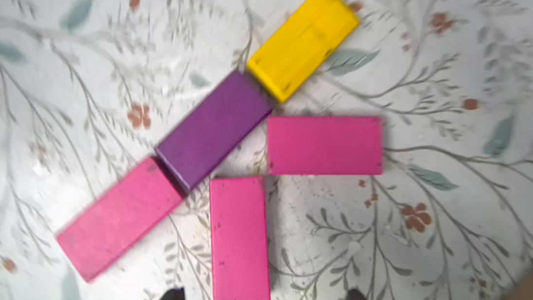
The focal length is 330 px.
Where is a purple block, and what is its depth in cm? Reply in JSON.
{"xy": [233, 108], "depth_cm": 17.3}
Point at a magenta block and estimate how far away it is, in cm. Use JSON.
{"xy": [236, 195], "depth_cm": 16.8}
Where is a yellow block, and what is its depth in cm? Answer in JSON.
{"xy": [311, 35], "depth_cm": 17.7}
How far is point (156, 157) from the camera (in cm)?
17.7
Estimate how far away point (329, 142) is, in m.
0.17
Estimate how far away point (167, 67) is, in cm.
18.9
